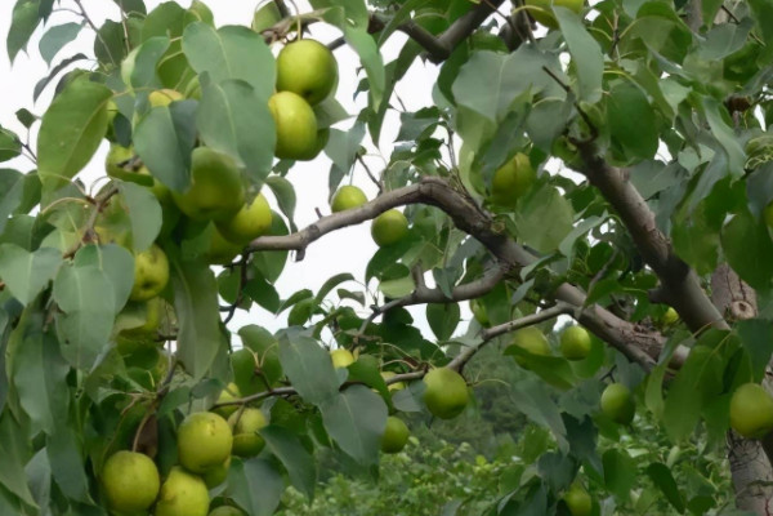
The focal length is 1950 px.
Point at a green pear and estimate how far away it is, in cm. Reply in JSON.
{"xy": [211, 187], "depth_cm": 167.0}
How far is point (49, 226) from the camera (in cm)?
180.1
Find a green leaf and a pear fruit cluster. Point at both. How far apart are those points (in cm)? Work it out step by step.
Green leaf: pixel (196, 315), depth ≈ 184.0 cm
Pear fruit cluster: pixel (302, 97), depth ≈ 179.0 cm
Difference in the image plane ≈ 22.6 cm
Depth difference = 184.0 - 179.0 = 5.0 cm
Total distance = sqrt(difference in the image plane^2 + depth difference^2) = sqrt(22.6^2 + 5.0^2) = 23.1 cm
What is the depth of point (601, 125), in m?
2.095
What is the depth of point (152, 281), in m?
1.772
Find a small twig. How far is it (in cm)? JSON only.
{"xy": [508, 329], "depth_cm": 262.6}
